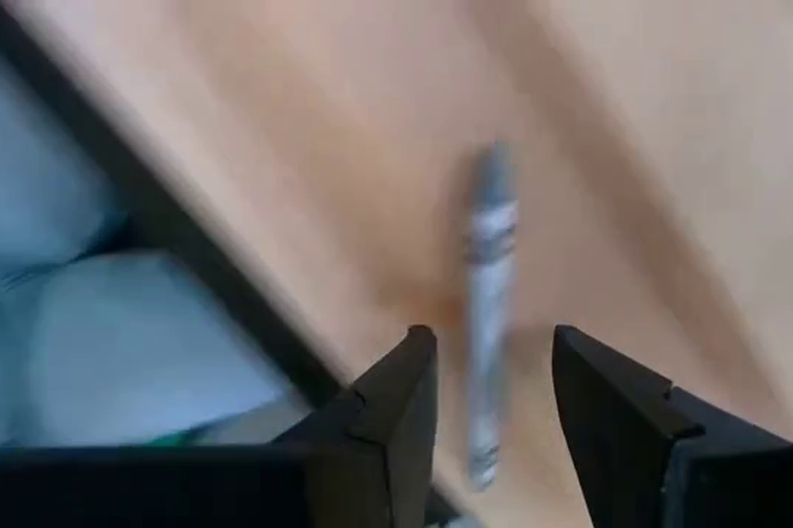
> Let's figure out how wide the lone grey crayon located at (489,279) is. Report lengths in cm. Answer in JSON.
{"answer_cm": 1.0}
